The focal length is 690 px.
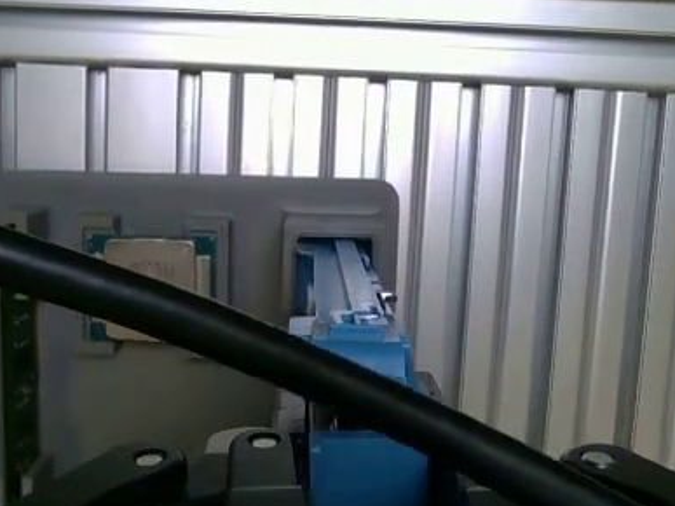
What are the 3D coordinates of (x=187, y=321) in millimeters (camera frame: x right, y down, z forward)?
(-17, 8, 79)

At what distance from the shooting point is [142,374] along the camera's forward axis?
294 mm

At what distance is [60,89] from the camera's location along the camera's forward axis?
10.98 inches

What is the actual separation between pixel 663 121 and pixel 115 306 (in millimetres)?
283

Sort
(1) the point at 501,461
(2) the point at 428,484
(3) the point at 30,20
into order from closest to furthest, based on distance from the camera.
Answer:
(1) the point at 501,461
(2) the point at 428,484
(3) the point at 30,20

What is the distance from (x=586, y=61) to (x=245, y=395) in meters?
0.203

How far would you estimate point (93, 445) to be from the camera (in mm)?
298

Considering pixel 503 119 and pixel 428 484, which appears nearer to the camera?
pixel 428 484

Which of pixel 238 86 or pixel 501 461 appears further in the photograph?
pixel 238 86

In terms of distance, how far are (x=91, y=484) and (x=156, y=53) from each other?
22.1cm

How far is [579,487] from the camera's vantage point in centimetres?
8.8

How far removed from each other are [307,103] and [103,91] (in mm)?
87

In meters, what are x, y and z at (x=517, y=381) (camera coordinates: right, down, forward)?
(0.079, 0.056, 0.310)

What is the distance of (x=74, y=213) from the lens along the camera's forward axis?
0.278 m

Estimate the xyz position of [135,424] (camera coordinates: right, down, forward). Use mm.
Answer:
(-88, 74, 297)

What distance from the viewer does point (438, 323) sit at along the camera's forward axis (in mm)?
304

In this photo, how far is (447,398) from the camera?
0.310m

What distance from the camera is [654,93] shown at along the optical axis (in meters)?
0.296

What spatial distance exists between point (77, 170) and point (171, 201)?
4.3 cm

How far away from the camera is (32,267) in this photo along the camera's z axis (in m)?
0.072

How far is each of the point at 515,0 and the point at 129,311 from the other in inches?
10.08

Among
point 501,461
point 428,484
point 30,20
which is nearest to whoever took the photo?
point 501,461
